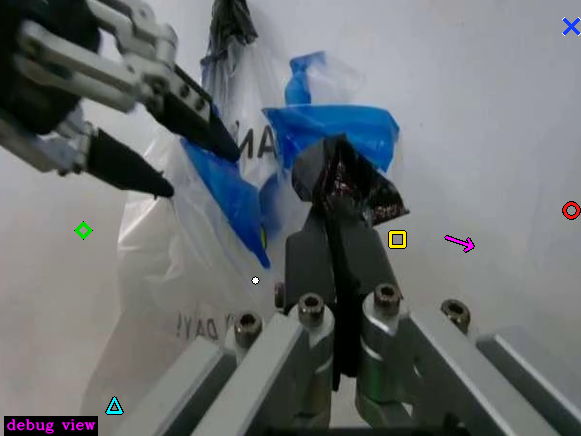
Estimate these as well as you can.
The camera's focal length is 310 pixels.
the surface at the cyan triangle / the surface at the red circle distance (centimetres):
72.2
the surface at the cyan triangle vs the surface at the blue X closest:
surface at the blue X
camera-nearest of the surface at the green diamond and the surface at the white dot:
surface at the white dot
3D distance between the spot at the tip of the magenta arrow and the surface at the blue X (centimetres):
21.4
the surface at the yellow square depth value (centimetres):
41.8
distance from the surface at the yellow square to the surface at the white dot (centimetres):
19.3
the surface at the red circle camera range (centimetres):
37.8
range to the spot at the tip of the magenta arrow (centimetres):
40.4
